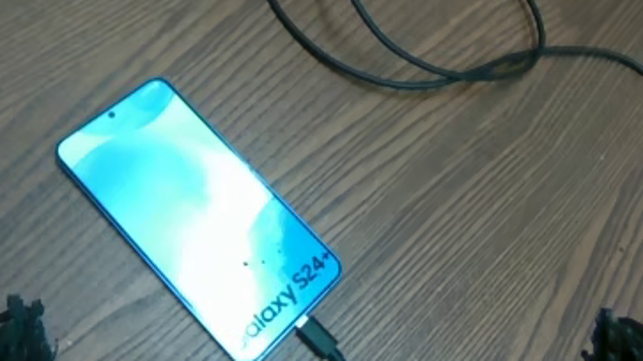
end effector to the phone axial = 185 millimeters.
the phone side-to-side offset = 61 millimeters to the left.
